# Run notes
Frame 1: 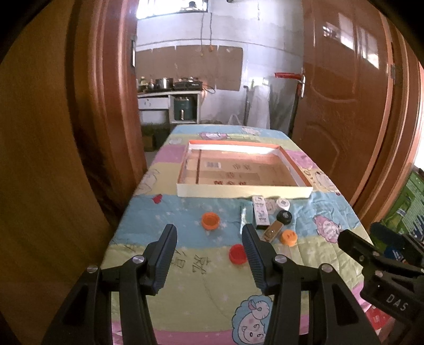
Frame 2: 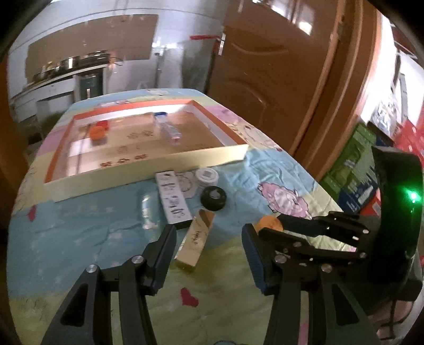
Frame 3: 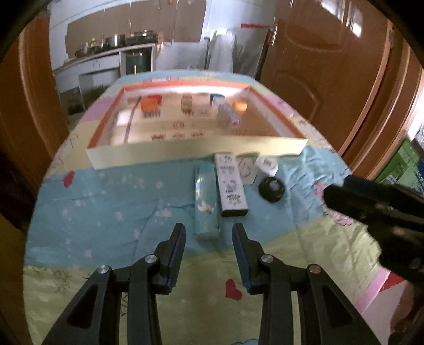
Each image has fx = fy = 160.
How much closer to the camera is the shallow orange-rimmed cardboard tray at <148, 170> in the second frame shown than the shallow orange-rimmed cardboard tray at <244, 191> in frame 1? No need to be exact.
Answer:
13 centimetres
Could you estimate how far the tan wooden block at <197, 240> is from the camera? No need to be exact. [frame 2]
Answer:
14 centimetres
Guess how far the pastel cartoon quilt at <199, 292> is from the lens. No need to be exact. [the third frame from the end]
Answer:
18 centimetres
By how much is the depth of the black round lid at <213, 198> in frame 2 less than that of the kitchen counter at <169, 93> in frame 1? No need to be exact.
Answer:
132 centimetres
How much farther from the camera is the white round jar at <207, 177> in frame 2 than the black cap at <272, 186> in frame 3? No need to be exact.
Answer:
4 centimetres
